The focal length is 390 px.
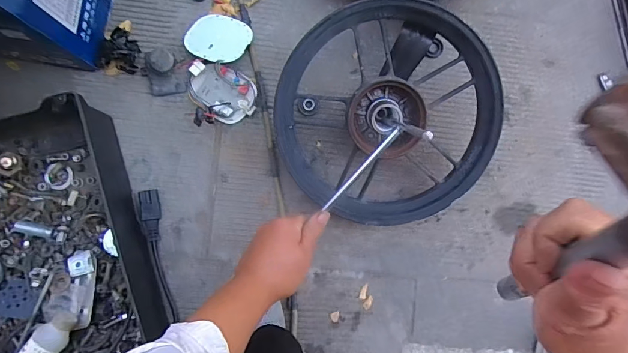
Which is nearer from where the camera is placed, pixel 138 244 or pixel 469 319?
pixel 138 244

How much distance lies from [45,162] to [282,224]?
1.102ft

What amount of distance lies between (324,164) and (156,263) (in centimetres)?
26.0

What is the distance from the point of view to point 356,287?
21.42 inches

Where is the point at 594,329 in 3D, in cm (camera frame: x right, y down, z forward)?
(15.2, 8.3, 20.9)

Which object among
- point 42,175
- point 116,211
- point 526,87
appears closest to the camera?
point 116,211

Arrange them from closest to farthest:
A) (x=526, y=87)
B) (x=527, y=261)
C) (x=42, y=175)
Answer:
(x=527, y=261) < (x=42, y=175) < (x=526, y=87)

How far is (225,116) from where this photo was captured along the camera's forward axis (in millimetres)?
522

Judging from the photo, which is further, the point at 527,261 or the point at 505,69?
the point at 505,69

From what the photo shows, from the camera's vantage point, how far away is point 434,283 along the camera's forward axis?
549 millimetres

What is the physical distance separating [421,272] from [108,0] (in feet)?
1.86

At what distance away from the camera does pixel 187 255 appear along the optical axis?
529 mm

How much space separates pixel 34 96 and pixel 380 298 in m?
0.54

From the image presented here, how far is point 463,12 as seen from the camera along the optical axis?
0.58 meters

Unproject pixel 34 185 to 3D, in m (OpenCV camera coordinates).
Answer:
(-0.360, 0.011, 0.509)

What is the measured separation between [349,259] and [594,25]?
520 mm

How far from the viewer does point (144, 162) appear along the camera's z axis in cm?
53.2

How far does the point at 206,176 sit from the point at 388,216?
0.817 feet

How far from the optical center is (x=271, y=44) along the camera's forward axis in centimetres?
54.9

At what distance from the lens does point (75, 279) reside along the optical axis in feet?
1.60

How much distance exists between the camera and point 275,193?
1.754ft

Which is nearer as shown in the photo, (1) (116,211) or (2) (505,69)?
(1) (116,211)

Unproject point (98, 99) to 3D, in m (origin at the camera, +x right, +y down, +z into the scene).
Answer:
(-0.290, -0.104, 0.530)
